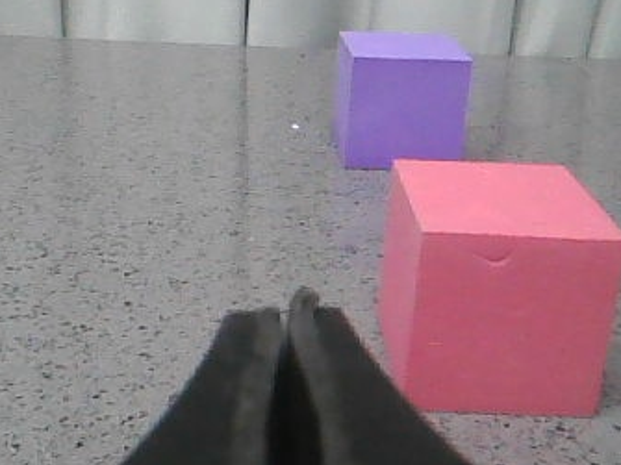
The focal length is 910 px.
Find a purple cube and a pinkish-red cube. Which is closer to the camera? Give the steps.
Purple cube: pixel (401, 80), depth ≈ 45.5 cm
Pinkish-red cube: pixel (505, 256), depth ≈ 25.9 cm
Comparison: 25.9 < 45.5
Closer to the camera: pinkish-red cube
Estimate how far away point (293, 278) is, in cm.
35.3
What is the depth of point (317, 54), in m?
0.705
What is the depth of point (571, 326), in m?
0.267
